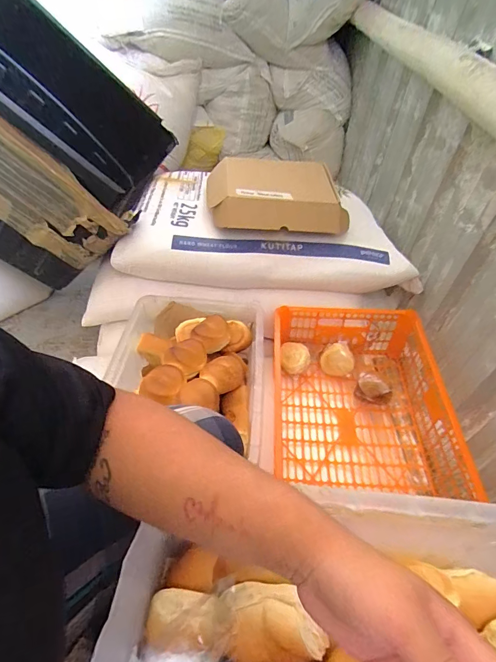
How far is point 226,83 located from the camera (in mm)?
1398

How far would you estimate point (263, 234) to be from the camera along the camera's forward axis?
2.780 feet

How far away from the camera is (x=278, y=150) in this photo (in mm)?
1522

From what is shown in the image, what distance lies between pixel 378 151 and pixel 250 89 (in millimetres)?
581

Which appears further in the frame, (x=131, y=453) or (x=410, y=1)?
(x=410, y=1)

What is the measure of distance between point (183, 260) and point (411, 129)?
0.726 m

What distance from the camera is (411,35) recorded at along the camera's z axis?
2.846 ft

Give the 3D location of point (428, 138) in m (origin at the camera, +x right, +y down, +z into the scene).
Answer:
(0.440, -0.469, 0.894)

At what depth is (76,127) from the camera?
102.9 centimetres

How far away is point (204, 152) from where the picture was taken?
4.937 feet

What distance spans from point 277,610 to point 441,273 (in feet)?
2.482

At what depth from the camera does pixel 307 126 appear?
1.450 metres

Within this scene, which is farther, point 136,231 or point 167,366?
point 136,231

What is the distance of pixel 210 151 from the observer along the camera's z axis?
151.1cm

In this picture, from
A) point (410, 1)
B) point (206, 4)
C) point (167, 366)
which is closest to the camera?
point (167, 366)

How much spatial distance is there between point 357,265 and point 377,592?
745mm

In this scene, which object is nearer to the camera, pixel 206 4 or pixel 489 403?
pixel 489 403

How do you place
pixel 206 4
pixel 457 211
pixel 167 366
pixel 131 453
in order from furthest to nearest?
pixel 206 4
pixel 457 211
pixel 167 366
pixel 131 453

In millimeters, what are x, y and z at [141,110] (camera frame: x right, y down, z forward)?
(-318, -659, 1092)

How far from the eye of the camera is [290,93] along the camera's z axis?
4.596 ft

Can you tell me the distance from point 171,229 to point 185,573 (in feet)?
2.288

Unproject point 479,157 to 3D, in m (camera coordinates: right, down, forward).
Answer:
(0.440, -0.329, 0.694)

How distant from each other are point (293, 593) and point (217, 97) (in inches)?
63.16
